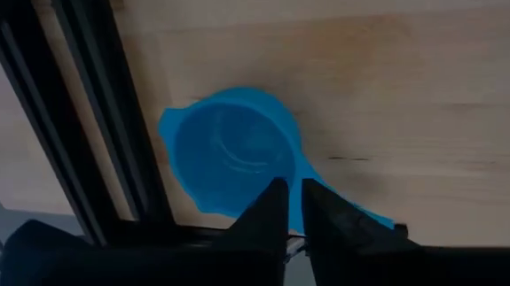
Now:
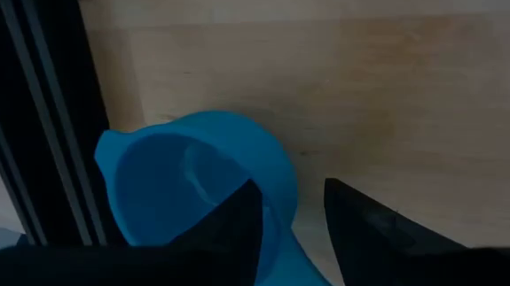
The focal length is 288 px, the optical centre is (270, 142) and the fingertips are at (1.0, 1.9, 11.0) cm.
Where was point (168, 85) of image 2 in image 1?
[191, 73]
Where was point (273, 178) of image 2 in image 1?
[288, 127]
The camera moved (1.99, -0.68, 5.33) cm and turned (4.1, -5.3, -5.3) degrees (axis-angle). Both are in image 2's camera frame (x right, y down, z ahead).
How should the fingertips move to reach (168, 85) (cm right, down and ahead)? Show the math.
Match in image 1: (191, 73)
Lens distortion: small
With the camera's turn undone = (191, 73) rotated by (-4.1, 5.3, 5.3) degrees = (225, 90)
Disparity in x = 225 − 168 = 57 px
Pixels from centre = 225 − 270 = -45 px
Depth = (focal length × move right − pixels from centre × move ahead) / disparity = (288 × 1.99 − (-45) × 5.33) / 57 = (573.12 − (-239.85)) / 57 = 812.97 / 57 = 14.3 cm
Right of the camera = (x − centre x) × depth / focal length = (168 − 270) × 14.3 / 288 = -5.1 cm
Down from the camera = (y − centre y) × depth / focal length = (85 − 142) × 14.3 / 288 = -2.8 cm
Offset = (right, down, depth) − fingertips = (-5.1, -2.8, 14.3) − (1.0, 1.9, 11.0) = (-6.1, -4.7, 3.3) cm
Between the fingers? no
